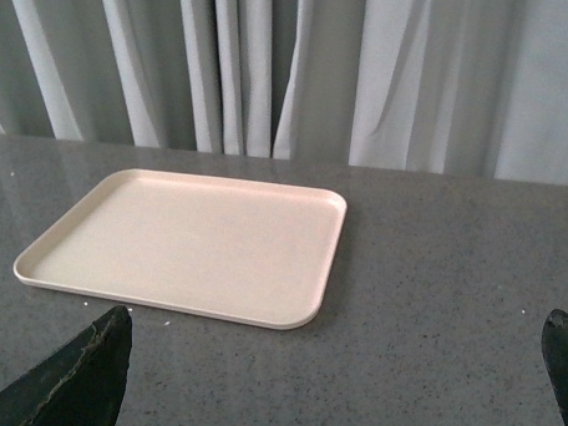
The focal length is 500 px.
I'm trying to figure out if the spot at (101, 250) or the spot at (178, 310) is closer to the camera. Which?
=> the spot at (178, 310)
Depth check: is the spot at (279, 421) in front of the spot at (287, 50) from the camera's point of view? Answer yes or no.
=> yes
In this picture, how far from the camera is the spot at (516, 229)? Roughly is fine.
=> 544 millimeters
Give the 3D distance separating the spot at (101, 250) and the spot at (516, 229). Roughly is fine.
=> 451 millimeters
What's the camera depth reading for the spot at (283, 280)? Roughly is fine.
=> 476 millimeters
